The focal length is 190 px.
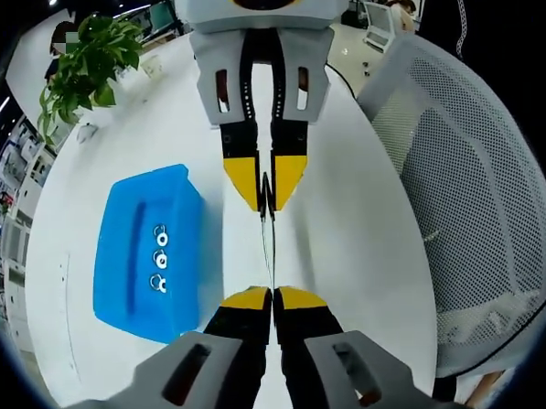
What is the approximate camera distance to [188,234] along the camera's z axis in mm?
177

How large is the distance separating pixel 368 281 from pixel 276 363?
116 mm

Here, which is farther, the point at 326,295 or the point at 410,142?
the point at 410,142

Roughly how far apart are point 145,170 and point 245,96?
246mm

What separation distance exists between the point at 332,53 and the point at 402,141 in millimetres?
2549

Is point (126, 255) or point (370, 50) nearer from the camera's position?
point (126, 255)

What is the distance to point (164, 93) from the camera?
0.384 meters

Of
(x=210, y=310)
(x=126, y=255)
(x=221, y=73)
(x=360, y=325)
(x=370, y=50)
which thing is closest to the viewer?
(x=221, y=73)

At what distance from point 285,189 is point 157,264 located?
16.8 cm

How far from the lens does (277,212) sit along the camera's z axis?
7.94 inches

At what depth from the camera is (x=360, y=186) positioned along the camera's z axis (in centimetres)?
20.4

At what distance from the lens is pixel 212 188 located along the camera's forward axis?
8.91 inches

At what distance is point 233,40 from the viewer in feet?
0.260

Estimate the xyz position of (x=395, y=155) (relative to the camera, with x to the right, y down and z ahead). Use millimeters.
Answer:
(213, -84, 279)

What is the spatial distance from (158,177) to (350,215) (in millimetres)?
209

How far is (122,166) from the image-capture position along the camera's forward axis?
0.913 feet

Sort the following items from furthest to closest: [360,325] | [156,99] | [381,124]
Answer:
[156,99]
[381,124]
[360,325]

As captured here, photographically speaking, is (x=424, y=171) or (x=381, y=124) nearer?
(x=424, y=171)

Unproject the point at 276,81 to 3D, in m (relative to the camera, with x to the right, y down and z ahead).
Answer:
(0.002, -0.076, 0.103)

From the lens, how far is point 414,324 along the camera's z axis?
12.8cm

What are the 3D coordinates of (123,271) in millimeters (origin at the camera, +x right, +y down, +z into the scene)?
(-184, 84, 176)

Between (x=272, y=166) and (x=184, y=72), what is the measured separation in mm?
549

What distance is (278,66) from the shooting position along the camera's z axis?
96 millimetres
